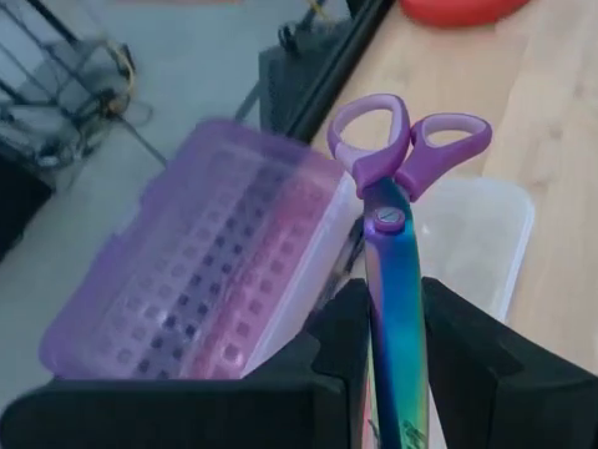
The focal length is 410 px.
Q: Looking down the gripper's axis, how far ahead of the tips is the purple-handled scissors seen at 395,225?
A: 14 mm forward.
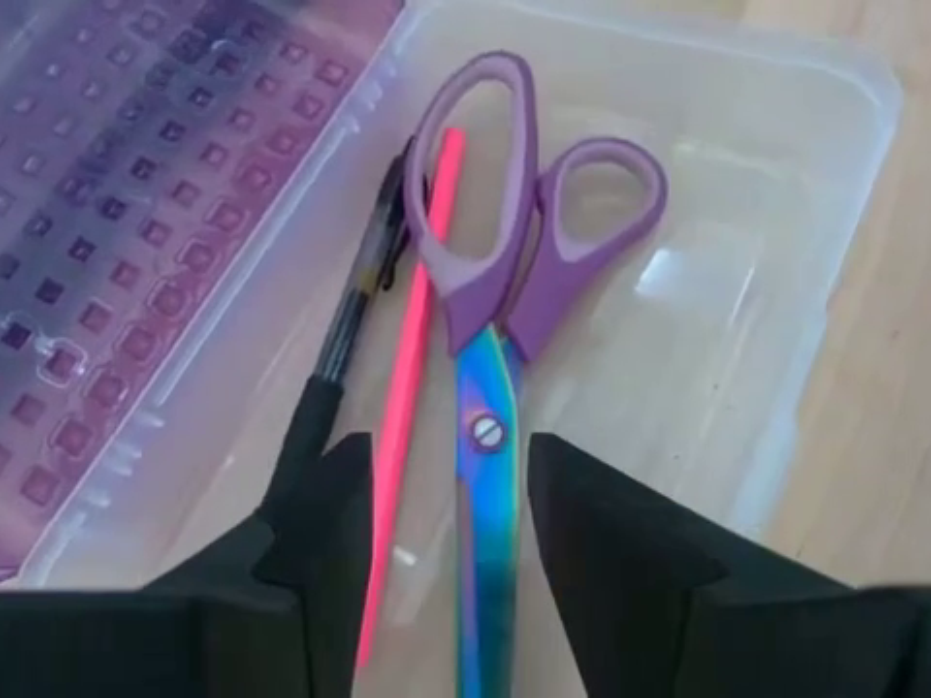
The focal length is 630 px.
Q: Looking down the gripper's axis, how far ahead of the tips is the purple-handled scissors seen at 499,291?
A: 69 mm forward.
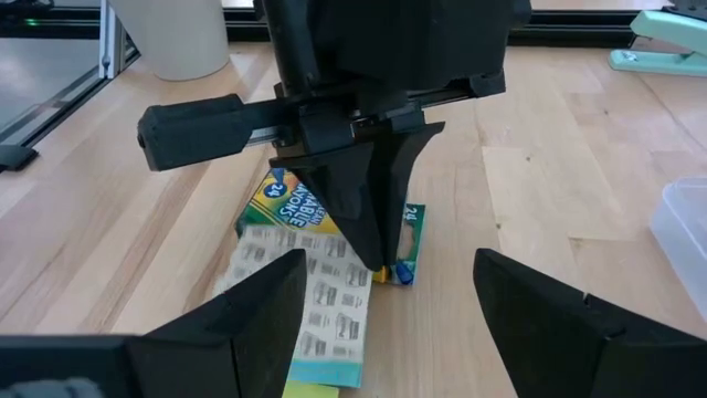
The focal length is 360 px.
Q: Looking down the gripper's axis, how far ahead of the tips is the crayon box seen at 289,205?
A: 118 mm forward.
